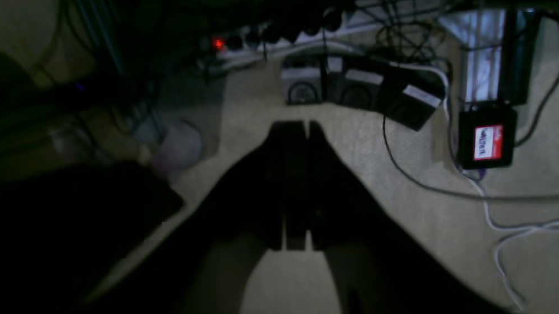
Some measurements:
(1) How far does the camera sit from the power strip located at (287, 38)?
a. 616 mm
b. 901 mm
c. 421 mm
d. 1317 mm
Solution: a
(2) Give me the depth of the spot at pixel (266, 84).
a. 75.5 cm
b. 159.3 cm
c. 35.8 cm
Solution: a
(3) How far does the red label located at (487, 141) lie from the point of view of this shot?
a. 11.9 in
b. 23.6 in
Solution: b
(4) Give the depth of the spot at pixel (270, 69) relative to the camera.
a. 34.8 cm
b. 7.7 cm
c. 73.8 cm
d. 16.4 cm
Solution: c
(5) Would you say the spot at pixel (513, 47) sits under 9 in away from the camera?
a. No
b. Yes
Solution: a
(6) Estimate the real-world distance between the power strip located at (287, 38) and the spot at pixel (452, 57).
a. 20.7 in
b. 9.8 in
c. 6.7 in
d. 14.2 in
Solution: d
